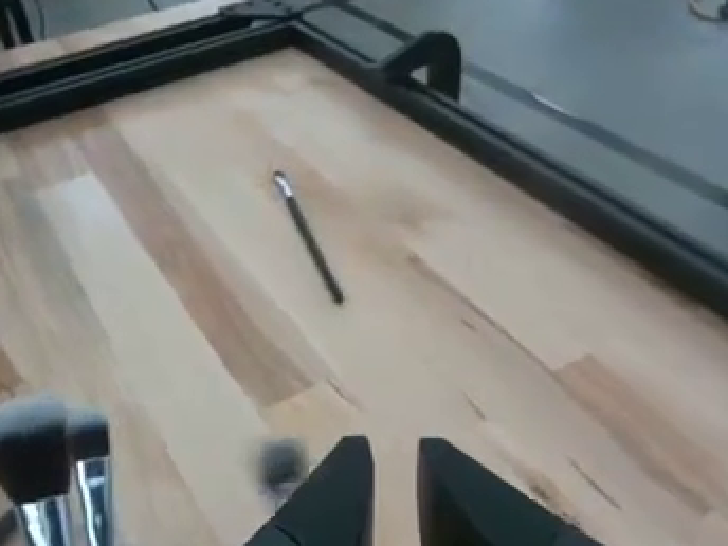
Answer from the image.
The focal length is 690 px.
measured fingertip distance to the thin brush at pixel (x=22, y=443)	0.116m.
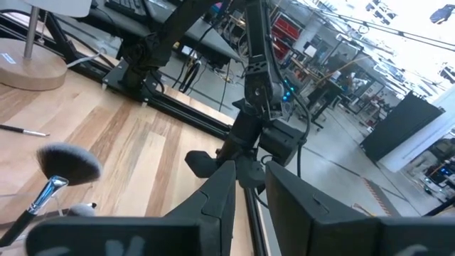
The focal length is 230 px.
measured fingertip distance to the fluffy-tipped brush at pixel (x=67, y=161)	0.232m.
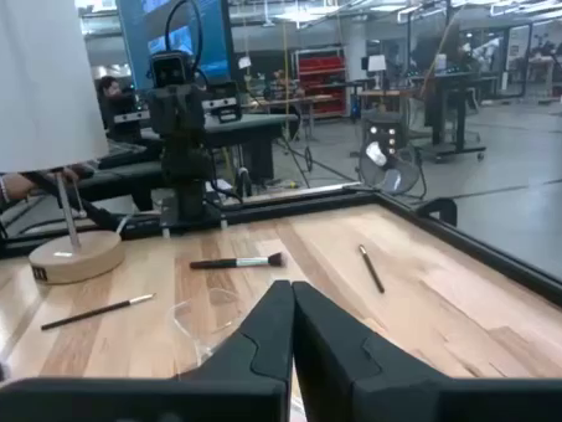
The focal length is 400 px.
measured fingertip distance to the thin dark stick at pixel (x=122, y=304)	0.442m.
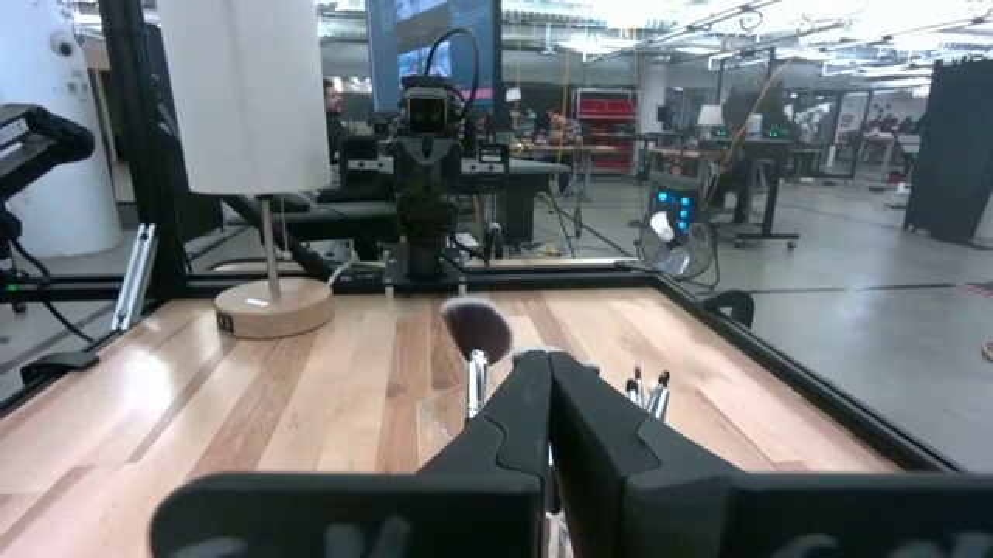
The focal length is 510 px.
measured fingertip distance to the brush at pixel (x=474, y=318)	0.235m.
